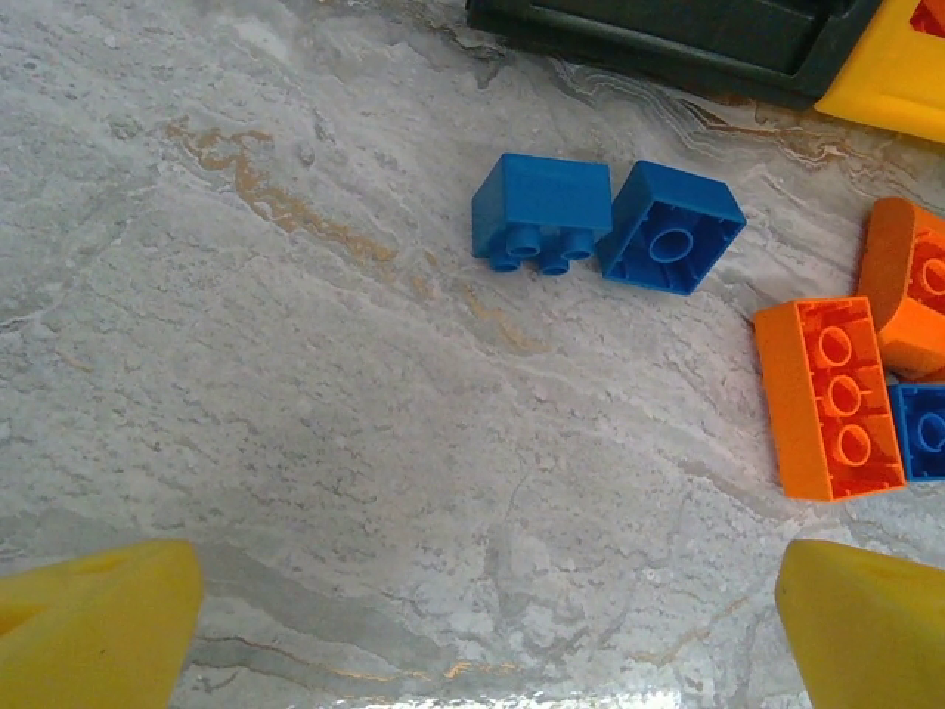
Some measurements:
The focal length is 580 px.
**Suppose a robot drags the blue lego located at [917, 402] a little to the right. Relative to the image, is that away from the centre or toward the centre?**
away from the centre

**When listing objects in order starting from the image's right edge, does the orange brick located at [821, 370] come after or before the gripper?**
before

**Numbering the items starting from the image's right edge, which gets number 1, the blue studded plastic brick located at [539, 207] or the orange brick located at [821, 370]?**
the orange brick

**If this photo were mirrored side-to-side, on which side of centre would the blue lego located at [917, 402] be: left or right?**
left

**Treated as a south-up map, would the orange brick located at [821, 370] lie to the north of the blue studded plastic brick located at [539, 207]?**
yes

